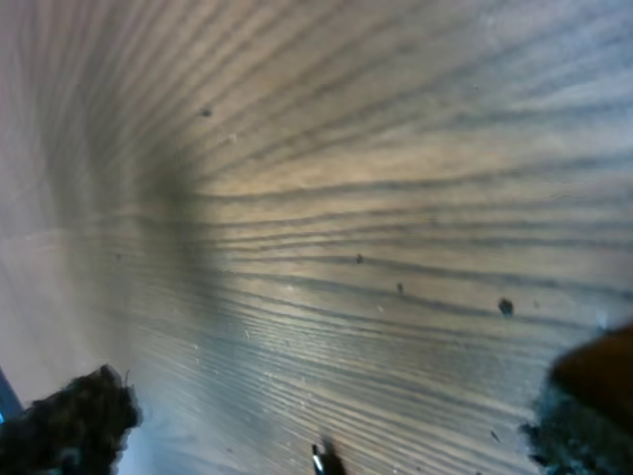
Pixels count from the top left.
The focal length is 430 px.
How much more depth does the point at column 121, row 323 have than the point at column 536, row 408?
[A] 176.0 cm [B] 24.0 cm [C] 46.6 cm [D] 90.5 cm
B

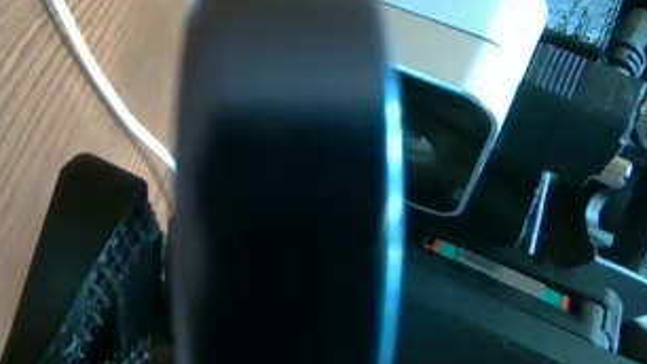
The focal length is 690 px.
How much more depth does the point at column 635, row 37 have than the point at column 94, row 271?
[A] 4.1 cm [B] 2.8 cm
B

